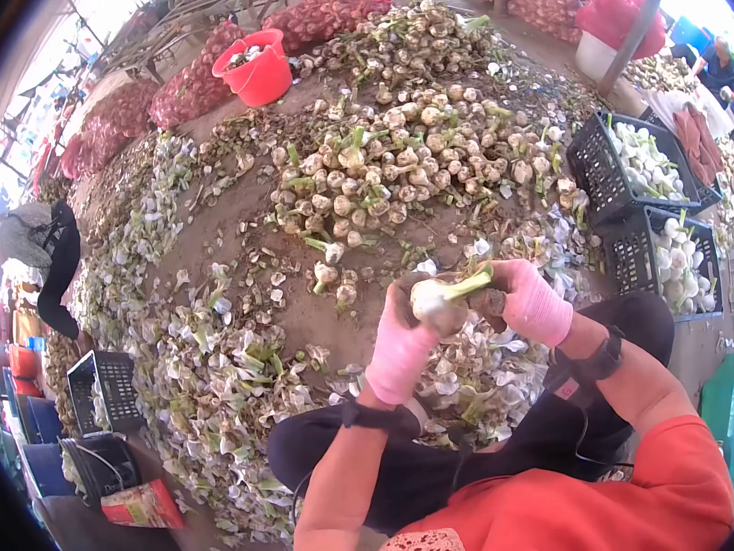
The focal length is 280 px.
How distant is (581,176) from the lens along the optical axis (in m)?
0.669

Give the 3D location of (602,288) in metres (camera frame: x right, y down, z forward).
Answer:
(0.680, 0.040, 0.609)

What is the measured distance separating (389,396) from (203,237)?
2.850 ft

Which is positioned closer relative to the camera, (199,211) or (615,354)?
(615,354)

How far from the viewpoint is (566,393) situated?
0.758 ft

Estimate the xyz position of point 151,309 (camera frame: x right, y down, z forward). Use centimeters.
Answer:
(-80.1, 12.8, 81.6)

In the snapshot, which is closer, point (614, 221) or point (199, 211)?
point (614, 221)

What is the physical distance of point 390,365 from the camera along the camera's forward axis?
25.7 cm

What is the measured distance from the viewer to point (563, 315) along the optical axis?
8.76 inches

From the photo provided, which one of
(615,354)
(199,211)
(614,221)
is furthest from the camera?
(199,211)

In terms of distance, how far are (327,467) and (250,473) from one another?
0.517 meters

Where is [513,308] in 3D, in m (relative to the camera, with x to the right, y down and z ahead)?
(0.139, 0.032, 0.241)

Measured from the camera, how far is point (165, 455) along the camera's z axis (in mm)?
597

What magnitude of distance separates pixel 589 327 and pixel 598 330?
0.013 meters

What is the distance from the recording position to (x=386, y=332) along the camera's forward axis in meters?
0.279

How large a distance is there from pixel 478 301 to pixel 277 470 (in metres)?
0.321

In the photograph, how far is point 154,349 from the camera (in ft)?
2.532

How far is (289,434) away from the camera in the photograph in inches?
11.87

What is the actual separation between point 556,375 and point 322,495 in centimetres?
28.3

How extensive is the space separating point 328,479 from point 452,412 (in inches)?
17.15

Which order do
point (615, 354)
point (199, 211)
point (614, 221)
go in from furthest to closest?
point (199, 211) → point (614, 221) → point (615, 354)

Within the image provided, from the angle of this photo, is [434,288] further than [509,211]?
No

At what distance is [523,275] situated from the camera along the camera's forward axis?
0.247 meters
